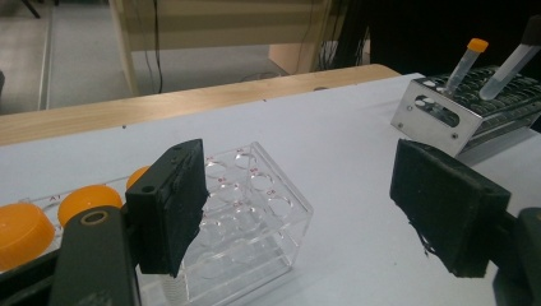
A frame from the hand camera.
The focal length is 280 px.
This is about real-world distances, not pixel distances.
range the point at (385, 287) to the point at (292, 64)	2.02 m.
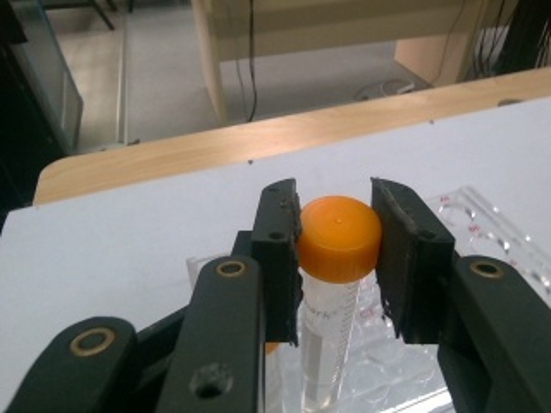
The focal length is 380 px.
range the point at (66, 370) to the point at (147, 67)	2.53 m.
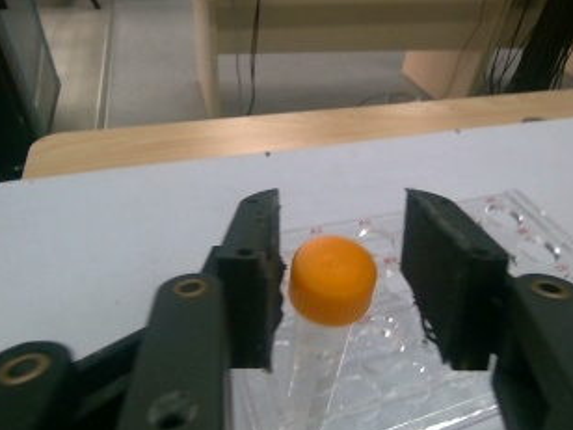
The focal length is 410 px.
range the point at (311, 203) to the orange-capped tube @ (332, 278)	0.21 m.
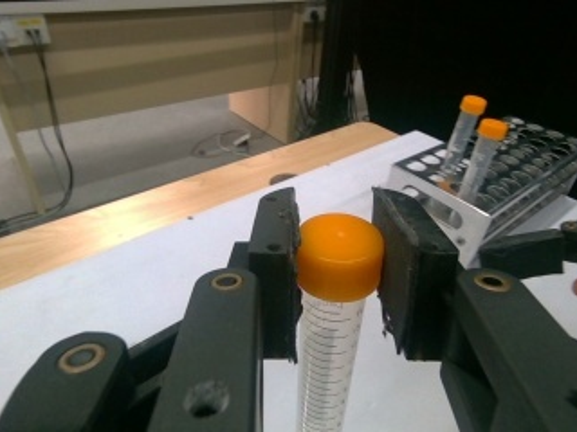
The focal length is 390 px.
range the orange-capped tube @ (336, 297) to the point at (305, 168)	0.45 m.
